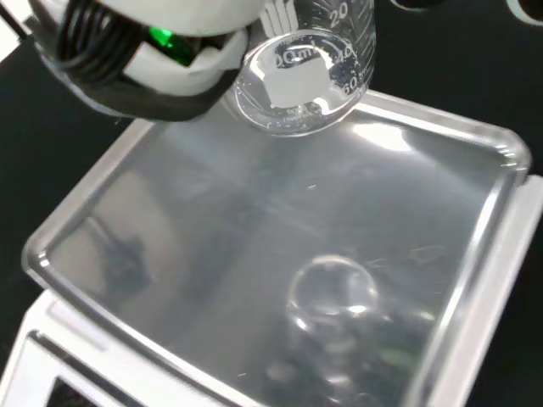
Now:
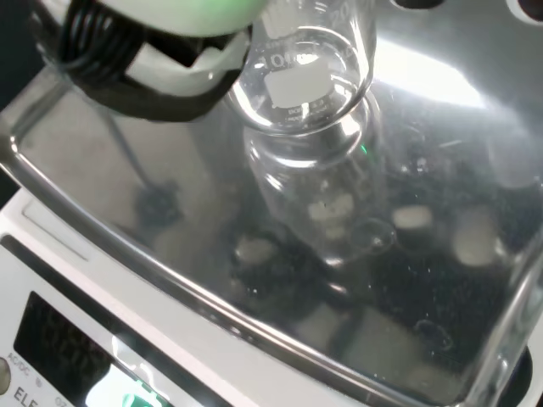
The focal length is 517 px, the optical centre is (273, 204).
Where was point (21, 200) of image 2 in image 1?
[46, 301]
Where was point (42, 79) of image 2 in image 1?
[65, 204]
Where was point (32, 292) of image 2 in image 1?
[58, 377]
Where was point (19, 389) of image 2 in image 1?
out of view
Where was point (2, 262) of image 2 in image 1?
[30, 352]
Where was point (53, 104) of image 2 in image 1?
[73, 223]
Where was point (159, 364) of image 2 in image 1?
out of view
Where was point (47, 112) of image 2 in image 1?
[68, 230]
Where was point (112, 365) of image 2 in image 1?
out of view
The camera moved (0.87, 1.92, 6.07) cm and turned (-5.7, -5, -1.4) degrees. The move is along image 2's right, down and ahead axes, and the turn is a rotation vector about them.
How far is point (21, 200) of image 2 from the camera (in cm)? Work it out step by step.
Match in image 1: (46, 301)
Lens distortion: small
With the camera's turn undone = (46, 301) rotated by (5.7, 5, 1.4) degrees = (99, 241)
Disparity in x = 99 − 21 = 78 px
Pixels from centre = 99 − 273 = -174 px
Depth = (focal length × move right − pixels from centre × move ahead) / disparity = (517 × 0.87 − (-174) × 6.07) / 78 = (449.79 − (-1056.18)) / 78 = 1505.97 / 78 = 19.3 cm
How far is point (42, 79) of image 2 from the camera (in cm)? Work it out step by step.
Match in image 1: (65, 204)
Lens distortion: small
With the camera's turn undone = (65, 204) rotated by (5.7, 5, 1.4) degrees = (116, 149)
Disparity in x = 116 − 42 = 74 px
Pixels from centre = 116 − 273 = -157 px
Depth = (focal length × move right − pixels from centre × move ahead) / disparity = (517 × 0.87 − (-157) × 6.07) / 74 = (449.79 − (-952.99)) / 74 = 1402.78 / 74 = 19.0 cm
